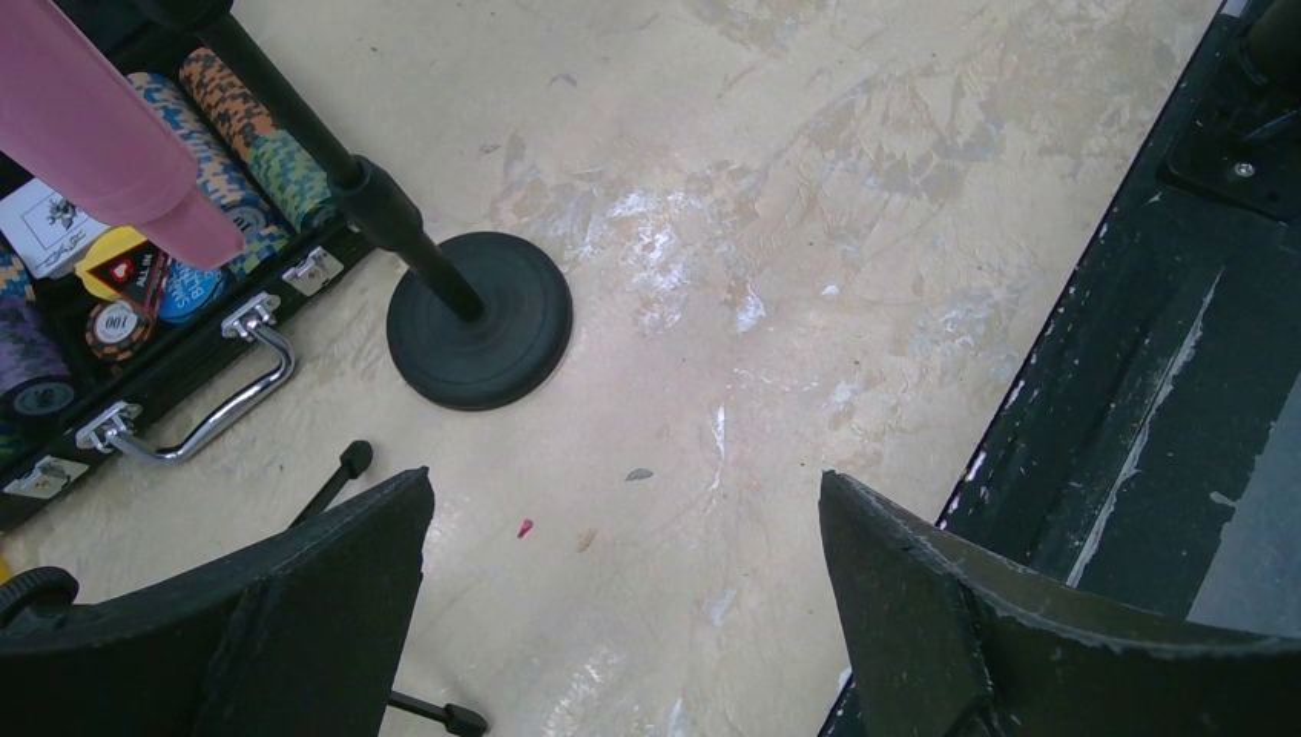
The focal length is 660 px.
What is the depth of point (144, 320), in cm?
39.1
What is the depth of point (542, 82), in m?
0.442
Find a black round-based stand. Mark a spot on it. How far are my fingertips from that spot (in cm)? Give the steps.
Where the fingertips would meet: pixel (625, 482), depth ≈ 14.8 cm
Black round-based stand: pixel (471, 361), depth ≈ 36.8 cm
Ahead = object depth − fingertip depth = 36.8 − 14.8 = 22.0 cm
Right of the fingertips ≈ -9.7 cm
Down from the fingertips ≈ -3.1 cm
Straight-line distance = √(ahead² + right² + down²) = √(22.0² + (-9.7)² + (-3.1)²) = 24.2 cm
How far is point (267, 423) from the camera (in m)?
0.387
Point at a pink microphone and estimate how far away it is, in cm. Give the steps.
Pixel: (83, 134)
Edges: (54, 189), (145, 105)
Apparent size = √((145 − 54)² + (189 − 105)²) = 124 px
Real size ≈ 3.1 cm
Depth = focal length × real size ÷ apparent size = 660 × 3.1 ÷ 124 = 16.5 cm
